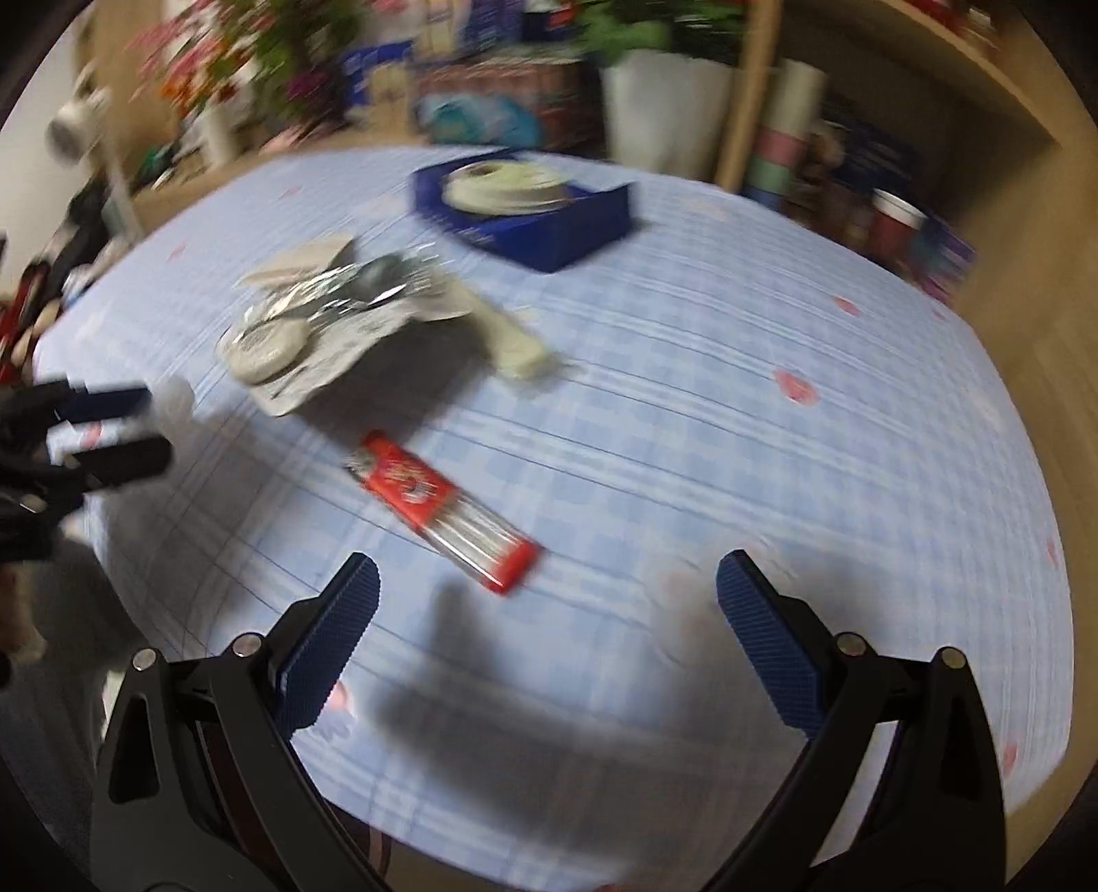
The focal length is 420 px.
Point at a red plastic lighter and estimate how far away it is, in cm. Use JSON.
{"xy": [466, 531], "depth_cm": 14.9}
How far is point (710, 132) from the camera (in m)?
0.405
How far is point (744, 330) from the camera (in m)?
0.244
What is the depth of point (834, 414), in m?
0.207
